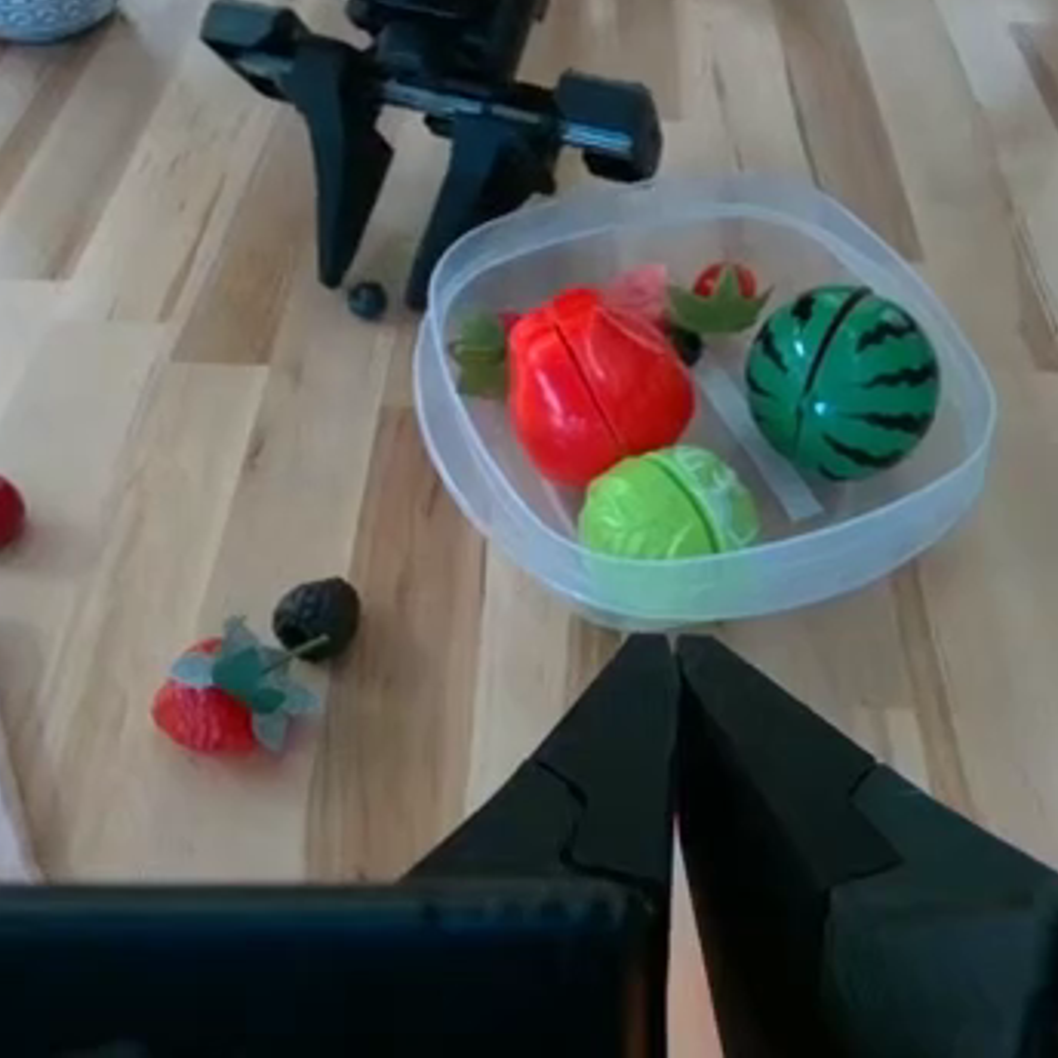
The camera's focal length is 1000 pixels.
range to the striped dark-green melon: 12 inches
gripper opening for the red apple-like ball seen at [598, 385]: 2 inches
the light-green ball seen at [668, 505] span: 2 inches
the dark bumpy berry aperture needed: 1 inch
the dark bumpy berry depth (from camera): 12 inches
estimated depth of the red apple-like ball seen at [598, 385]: 12 inches
